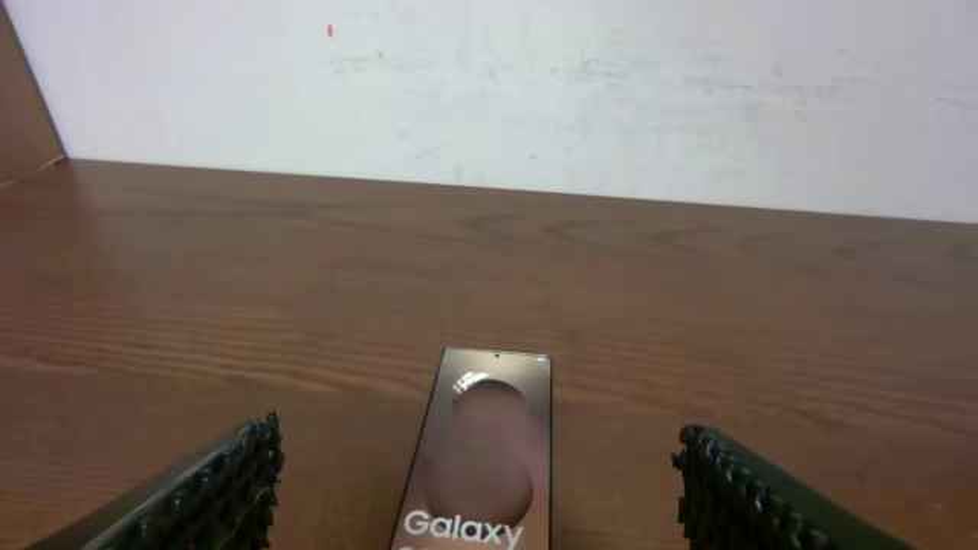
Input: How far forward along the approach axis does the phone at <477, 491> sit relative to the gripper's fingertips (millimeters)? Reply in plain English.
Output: Something like 112 millimeters.
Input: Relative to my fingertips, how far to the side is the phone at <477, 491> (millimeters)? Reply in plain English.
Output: 8 millimeters to the left to line up with the phone at <477, 491>.
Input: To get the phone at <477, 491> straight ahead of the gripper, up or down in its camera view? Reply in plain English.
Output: Go down to aim at the phone at <477, 491>.
